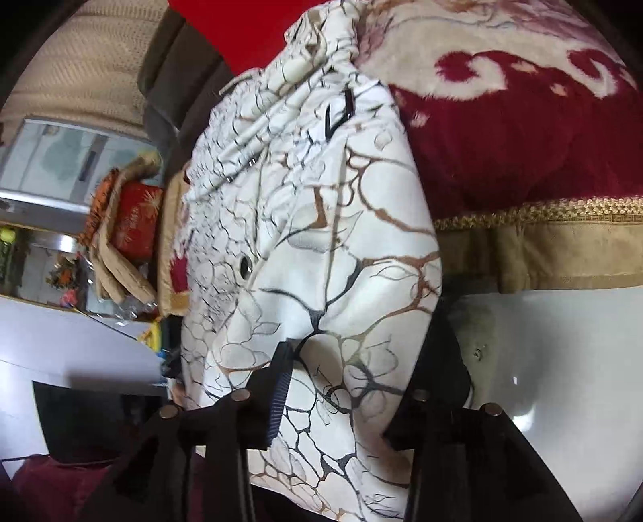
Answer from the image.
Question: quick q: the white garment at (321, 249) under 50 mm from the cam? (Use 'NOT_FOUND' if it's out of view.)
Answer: No.

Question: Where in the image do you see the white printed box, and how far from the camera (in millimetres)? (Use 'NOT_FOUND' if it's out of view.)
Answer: NOT_FOUND

